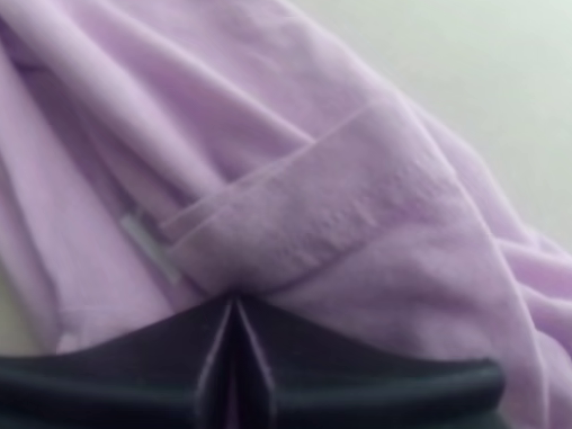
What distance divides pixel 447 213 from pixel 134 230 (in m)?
0.089

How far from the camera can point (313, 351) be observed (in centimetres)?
6.2

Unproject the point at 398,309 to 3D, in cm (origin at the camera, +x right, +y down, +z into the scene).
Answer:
(2.7, 2.3, 8.9)

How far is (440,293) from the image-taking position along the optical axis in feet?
0.277

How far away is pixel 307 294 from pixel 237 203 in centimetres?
2.9

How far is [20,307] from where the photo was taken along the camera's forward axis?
115 mm

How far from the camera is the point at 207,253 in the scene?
0.332 ft

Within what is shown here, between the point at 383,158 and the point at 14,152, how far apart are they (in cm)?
12.2

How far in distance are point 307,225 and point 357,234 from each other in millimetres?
12

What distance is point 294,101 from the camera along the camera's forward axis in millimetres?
111

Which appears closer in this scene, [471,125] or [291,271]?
[291,271]

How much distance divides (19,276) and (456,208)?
0.135 metres

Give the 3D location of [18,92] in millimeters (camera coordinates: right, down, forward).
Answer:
(-101, -47, 116)

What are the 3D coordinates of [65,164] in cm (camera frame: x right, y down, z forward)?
(-7.4, -1.7, 11.6)

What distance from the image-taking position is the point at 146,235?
0.113 meters

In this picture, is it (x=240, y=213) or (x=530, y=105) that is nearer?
(x=240, y=213)

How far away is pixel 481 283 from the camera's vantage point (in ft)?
0.269

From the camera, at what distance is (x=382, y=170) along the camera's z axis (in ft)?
0.286

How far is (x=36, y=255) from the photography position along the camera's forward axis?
107 millimetres

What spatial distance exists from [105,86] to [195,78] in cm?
3.0
